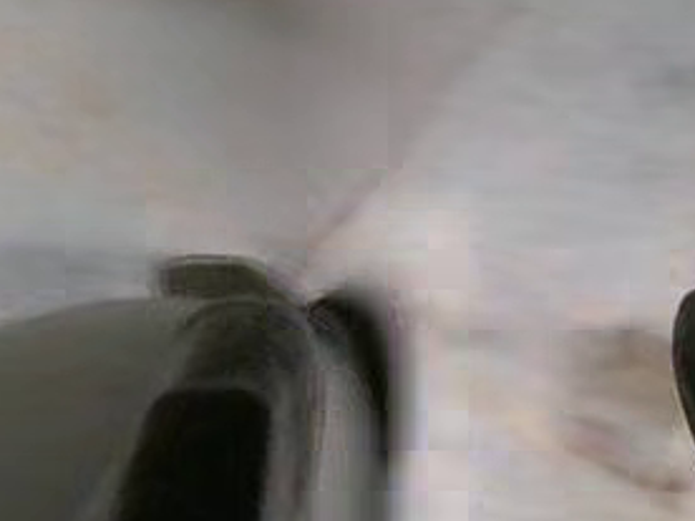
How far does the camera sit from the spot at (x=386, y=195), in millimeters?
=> approximately 621 millimeters
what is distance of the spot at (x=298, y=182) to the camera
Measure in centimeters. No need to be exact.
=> approximately 62 centimeters
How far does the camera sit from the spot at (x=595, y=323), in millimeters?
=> approximately 620 millimeters
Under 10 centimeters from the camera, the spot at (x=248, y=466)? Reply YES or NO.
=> YES
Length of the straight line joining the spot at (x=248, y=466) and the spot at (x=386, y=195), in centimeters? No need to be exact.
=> approximately 56 centimeters
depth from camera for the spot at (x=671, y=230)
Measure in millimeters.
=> approximately 621 millimeters
